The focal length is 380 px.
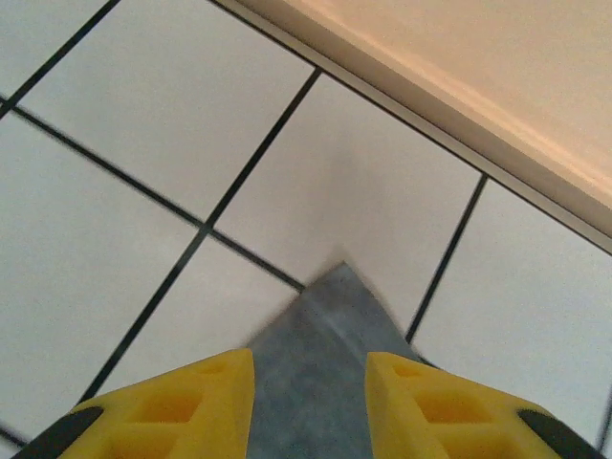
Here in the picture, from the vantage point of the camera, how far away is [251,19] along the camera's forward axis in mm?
190

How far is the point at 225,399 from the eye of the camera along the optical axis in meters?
0.068

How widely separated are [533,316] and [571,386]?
35mm

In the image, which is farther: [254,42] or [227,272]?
[254,42]

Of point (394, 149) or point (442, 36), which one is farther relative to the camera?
point (394, 149)

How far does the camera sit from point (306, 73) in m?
0.188

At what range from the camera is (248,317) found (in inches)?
6.14

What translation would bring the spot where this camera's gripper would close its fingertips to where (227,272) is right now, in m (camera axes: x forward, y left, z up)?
(0.065, 0.034, 0.017)

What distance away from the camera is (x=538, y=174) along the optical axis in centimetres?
18.9

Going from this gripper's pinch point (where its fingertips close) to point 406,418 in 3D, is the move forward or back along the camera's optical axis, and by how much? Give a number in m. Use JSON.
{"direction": "back", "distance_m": 0.032}

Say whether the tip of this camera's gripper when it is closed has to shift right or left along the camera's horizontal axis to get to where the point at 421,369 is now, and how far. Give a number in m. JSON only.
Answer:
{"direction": "right", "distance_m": 0.023}

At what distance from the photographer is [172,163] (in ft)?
0.546

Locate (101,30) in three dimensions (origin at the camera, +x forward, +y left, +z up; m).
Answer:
(0.176, 0.095, 0.095)

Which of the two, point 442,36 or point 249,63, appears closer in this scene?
point 442,36

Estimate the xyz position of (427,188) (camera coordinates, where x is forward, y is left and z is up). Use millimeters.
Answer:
(183, -60, 21)

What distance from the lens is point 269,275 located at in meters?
0.162

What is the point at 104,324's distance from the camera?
14.7 cm

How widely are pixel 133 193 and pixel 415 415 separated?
0.142 metres

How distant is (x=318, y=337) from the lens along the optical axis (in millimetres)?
158

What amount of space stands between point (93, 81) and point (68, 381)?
0.127 m

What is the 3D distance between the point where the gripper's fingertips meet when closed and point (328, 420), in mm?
72

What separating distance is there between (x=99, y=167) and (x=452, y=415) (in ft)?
0.521

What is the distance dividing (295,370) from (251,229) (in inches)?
2.44

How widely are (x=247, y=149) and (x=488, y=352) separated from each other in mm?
143

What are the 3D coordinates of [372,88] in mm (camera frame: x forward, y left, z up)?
(191, -35, 73)
